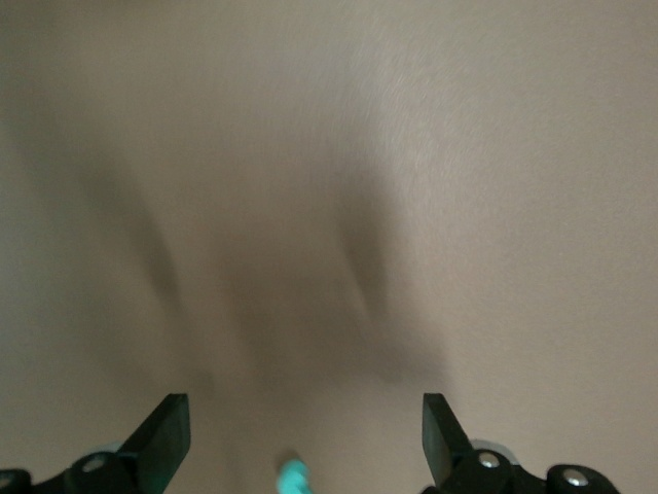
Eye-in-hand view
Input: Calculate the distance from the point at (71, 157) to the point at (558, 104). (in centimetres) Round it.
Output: 21 cm
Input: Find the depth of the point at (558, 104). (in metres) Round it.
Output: 0.16 m
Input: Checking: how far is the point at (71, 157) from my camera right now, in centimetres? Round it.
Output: 17 cm
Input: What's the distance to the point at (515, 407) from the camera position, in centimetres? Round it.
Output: 19 cm
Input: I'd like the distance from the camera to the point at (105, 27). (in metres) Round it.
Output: 0.16 m
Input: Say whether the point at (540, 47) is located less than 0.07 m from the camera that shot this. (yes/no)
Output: no
